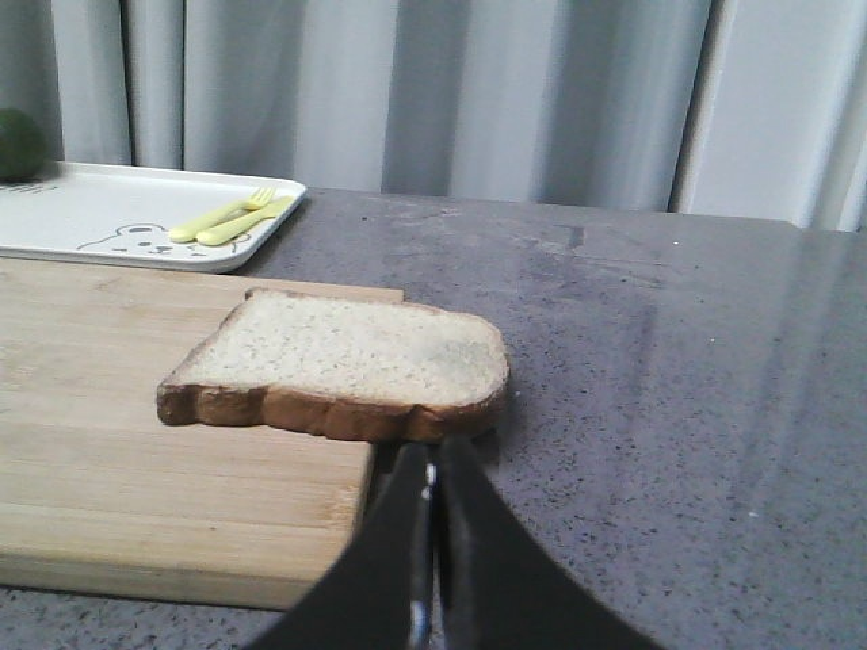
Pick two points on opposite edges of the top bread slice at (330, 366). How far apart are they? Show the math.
Physical size ≈ 13.6 cm
Endpoints: (189, 353), (505, 383)
Size in the image = √((505 - 189)² + (383 - 353)²) = 317 px
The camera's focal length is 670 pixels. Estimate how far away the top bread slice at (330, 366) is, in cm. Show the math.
Distance from the camera = focal length × physical size / size in the image = 670 × 13.6 / 317 = 28.7 cm
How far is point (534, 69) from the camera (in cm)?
70.7
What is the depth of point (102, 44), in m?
0.694
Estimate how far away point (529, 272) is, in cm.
51.8
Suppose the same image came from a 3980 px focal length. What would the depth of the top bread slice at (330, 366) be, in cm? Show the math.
Distance from the camera = focal length × physical size / size in the image = 3980 × 13.6 / 317 = 170.8 cm
